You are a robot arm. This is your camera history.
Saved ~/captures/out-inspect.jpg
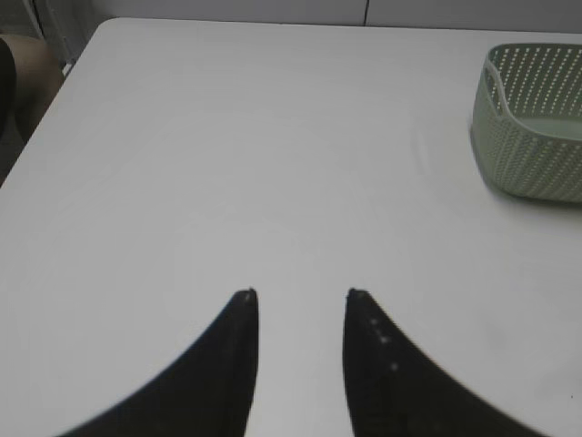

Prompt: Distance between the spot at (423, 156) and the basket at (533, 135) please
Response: Roughly 4.9 inches in a straight line.

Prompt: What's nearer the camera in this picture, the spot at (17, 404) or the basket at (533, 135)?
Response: It's the spot at (17, 404).

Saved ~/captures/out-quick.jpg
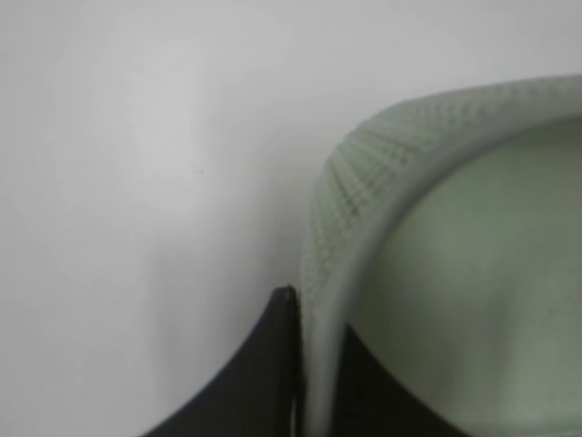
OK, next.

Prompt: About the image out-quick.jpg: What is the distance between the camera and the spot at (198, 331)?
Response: Estimated at 8.4 inches.

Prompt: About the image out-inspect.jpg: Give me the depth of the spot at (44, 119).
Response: It's 20.4 inches away.

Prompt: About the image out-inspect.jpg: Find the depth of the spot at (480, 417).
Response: Depth: 2.6 inches.

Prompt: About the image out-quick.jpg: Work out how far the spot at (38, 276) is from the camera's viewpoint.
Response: 7.9 inches or so.

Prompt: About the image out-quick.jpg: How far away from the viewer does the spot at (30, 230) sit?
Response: Around 7.8 inches.

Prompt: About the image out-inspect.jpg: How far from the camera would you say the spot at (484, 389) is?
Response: Close to 13.1 inches.

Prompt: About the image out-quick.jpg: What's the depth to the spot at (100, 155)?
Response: Around 7.9 inches.

